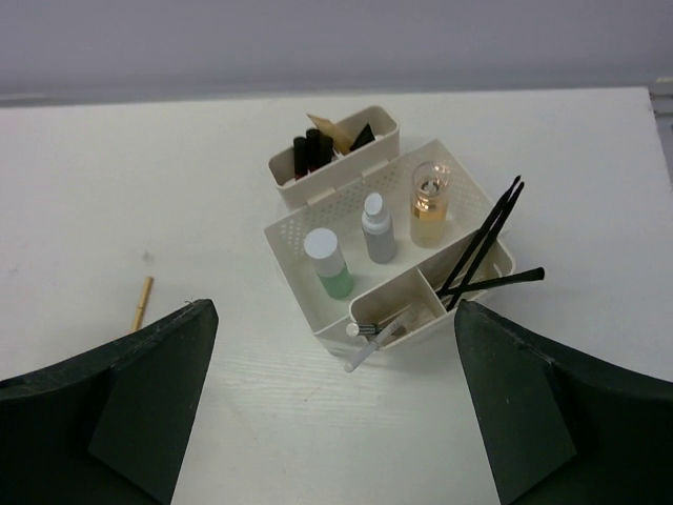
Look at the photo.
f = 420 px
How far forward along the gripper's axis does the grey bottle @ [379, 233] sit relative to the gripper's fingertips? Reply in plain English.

Close to 19.4 centimeters.

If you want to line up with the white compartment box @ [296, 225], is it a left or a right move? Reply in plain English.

Easy: left.

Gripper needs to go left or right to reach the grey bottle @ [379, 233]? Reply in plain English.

Going by the photo, right.

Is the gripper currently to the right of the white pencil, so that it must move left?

no

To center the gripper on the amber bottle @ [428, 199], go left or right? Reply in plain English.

It's right for the amber bottle @ [428, 199].

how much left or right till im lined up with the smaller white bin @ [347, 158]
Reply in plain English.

Close to 1.1 centimeters right.

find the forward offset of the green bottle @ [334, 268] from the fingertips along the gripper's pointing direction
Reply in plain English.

That'd be 15.6 centimeters.

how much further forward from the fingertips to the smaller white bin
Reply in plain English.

Roughly 22.5 centimeters.

